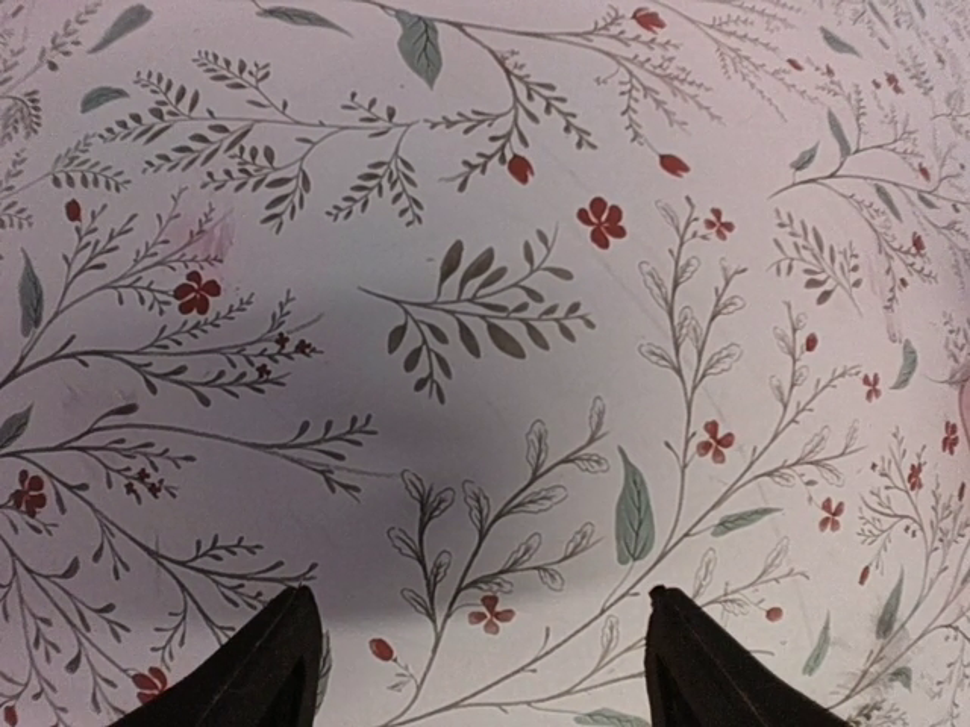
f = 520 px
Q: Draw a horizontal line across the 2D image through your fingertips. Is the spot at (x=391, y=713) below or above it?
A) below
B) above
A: A
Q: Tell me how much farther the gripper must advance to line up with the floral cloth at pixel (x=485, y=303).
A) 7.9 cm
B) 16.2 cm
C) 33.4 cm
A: A
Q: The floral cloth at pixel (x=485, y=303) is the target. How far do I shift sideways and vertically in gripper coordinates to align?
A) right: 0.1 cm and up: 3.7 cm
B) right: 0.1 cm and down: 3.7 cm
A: A
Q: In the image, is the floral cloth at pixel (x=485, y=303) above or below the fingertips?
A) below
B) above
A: B
